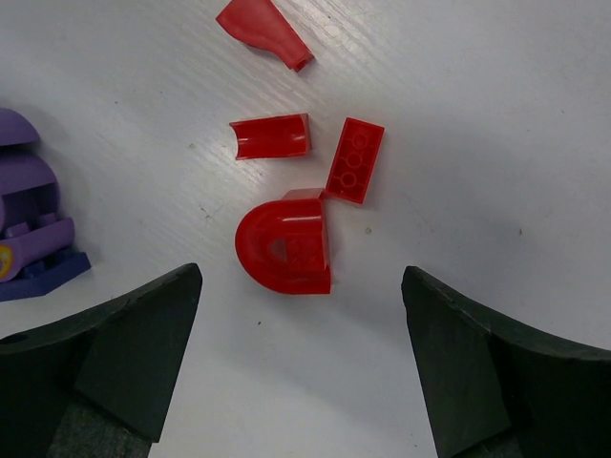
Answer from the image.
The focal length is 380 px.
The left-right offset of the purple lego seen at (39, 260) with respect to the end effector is 4.9 in left.
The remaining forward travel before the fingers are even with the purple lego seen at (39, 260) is 0.7 in.
